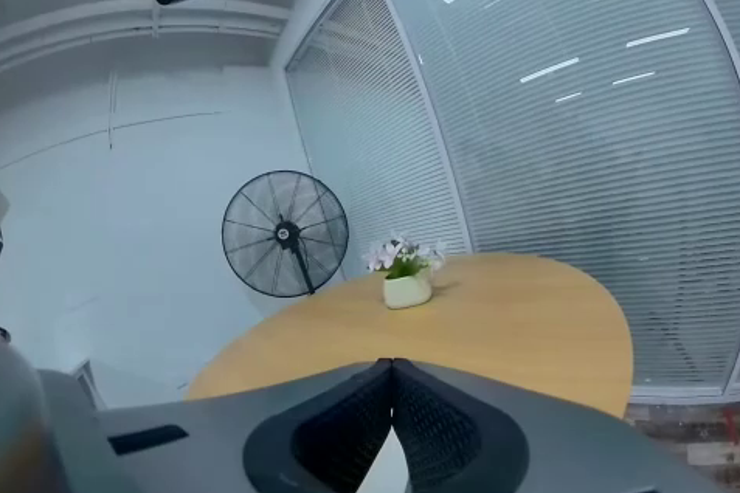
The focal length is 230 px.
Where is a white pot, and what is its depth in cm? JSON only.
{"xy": [407, 292], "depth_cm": 56.4}
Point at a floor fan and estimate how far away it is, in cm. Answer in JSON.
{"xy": [286, 233], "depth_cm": 138.5}
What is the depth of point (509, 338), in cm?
33.4
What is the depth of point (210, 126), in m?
1.367
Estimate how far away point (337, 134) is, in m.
1.357
